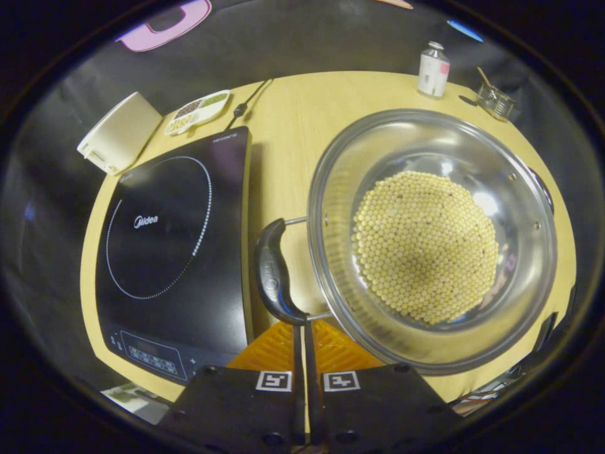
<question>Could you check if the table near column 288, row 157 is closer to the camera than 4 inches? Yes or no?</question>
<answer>No</answer>
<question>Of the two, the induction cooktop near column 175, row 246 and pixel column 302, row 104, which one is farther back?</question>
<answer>Pixel column 302, row 104</answer>
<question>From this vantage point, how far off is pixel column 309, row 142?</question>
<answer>10.5 inches</answer>
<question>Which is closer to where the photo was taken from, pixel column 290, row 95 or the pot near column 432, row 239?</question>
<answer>The pot near column 432, row 239</answer>
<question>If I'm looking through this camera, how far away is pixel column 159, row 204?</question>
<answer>7.5 inches</answer>
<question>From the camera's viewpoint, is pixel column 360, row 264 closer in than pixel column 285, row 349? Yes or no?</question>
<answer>No</answer>
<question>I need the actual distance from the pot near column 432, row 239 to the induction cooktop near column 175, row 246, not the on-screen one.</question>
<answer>10.3 inches</answer>
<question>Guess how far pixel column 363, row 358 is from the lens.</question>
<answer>3.1 inches</answer>
